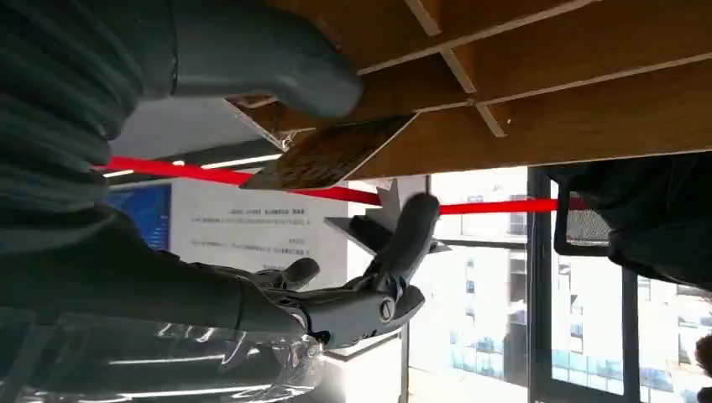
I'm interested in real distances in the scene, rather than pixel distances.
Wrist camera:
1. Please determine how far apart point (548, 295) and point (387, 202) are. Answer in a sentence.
The real-world distance between point (548, 295) and point (387, 202) is approximately 2440 millimetres.
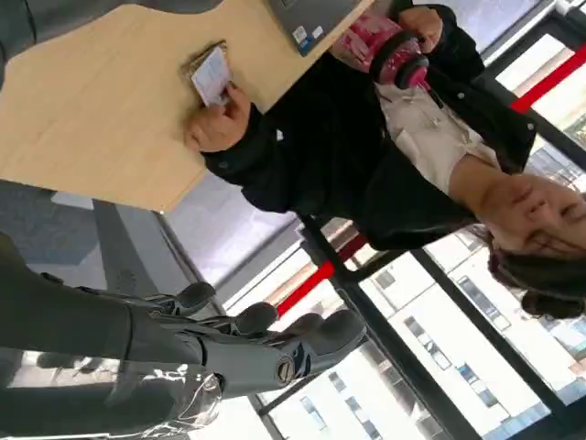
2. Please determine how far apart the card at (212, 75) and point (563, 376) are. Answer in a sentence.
The real-world distance between the card at (212, 75) and point (563, 376) is approximately 3345 millimetres.
